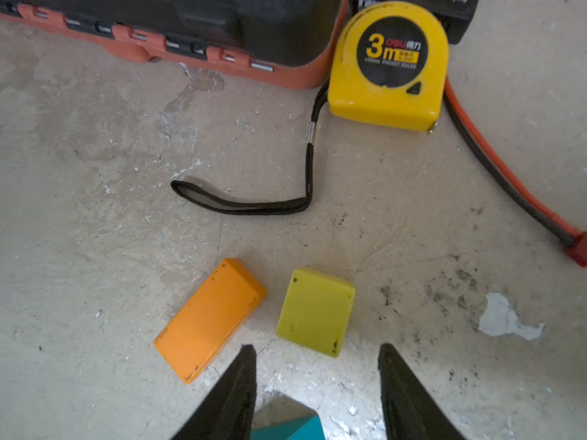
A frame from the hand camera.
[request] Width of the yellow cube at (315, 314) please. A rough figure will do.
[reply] 3 cm
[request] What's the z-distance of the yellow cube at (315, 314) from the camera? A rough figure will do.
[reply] 11 cm
